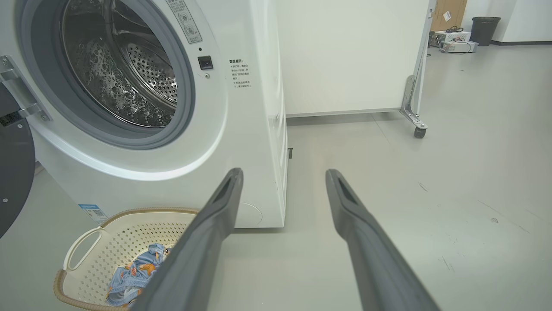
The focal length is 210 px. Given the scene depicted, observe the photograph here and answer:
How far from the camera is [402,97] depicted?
3.103 ft

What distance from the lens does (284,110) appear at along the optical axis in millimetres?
760

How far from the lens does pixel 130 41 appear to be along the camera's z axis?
63.7cm

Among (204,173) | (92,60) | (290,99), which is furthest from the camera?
(290,99)

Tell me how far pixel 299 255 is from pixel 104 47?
2.588ft

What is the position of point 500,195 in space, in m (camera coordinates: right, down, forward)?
(0.664, 0.121, 0.595)

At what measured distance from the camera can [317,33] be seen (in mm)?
824

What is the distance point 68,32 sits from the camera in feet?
1.383

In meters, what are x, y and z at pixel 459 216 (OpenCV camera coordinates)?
(0.498, 0.167, 0.559)

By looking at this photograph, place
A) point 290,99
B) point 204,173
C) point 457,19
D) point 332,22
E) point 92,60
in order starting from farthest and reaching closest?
point 457,19 > point 290,99 > point 332,22 > point 92,60 > point 204,173

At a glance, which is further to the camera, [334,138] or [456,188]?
[334,138]

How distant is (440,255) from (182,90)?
25.77 inches

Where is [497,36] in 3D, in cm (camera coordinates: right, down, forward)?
(238.4, -125.0, 212.9)

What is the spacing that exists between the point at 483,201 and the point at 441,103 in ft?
2.439

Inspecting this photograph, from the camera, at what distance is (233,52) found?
31.5 centimetres

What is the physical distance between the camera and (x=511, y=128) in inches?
33.95

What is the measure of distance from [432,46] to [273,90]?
260.8 centimetres

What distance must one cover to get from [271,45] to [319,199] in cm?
45.4

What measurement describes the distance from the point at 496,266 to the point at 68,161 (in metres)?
0.981

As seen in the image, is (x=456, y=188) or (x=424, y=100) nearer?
(x=456, y=188)

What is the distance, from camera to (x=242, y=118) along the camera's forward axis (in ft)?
1.238

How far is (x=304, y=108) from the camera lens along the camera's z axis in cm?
100.2
